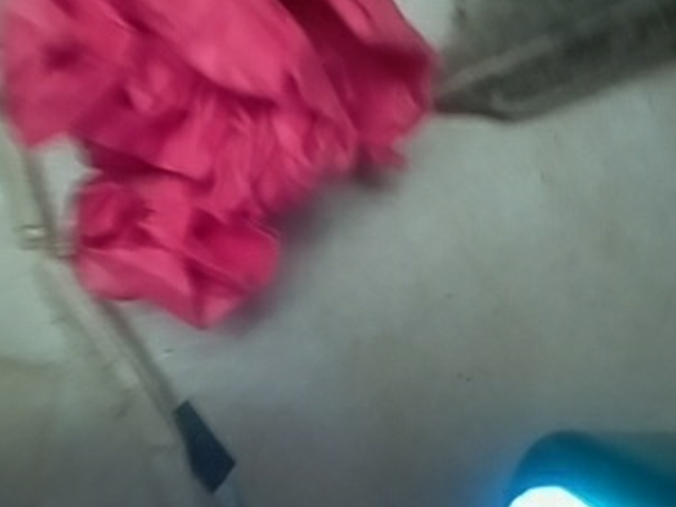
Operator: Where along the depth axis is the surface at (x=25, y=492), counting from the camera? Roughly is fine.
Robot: 5 in
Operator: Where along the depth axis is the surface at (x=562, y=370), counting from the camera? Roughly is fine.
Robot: 5 in
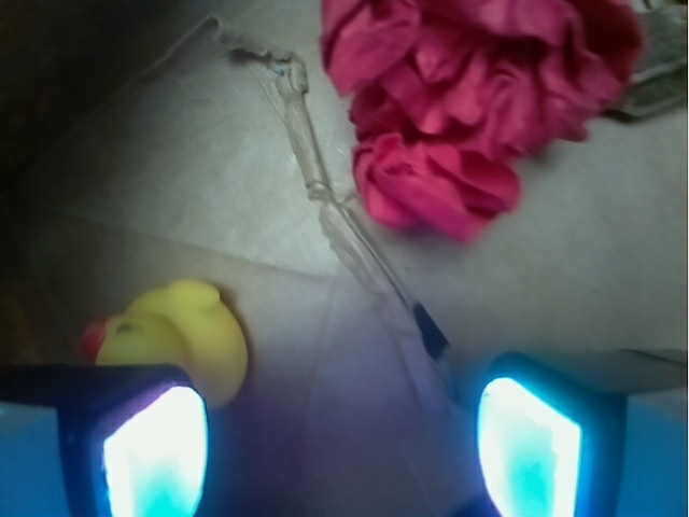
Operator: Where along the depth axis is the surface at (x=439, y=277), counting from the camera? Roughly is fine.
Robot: 4 in
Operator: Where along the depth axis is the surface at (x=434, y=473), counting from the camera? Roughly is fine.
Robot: 3 in
